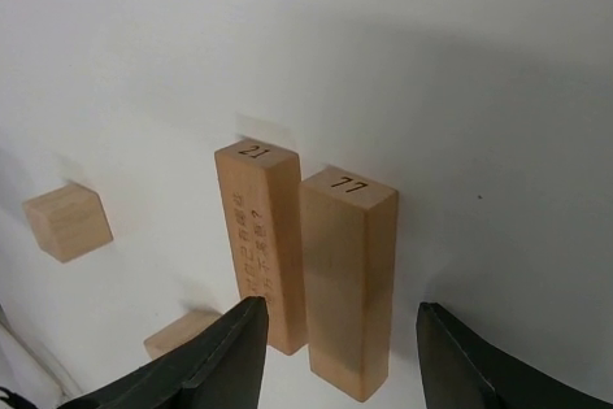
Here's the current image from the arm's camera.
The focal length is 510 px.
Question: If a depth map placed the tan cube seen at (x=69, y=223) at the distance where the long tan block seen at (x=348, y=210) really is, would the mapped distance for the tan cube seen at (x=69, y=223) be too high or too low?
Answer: too low

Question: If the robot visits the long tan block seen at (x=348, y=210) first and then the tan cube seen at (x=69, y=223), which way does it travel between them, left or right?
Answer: left

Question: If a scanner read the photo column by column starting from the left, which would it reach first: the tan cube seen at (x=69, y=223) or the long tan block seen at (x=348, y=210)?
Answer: the tan cube

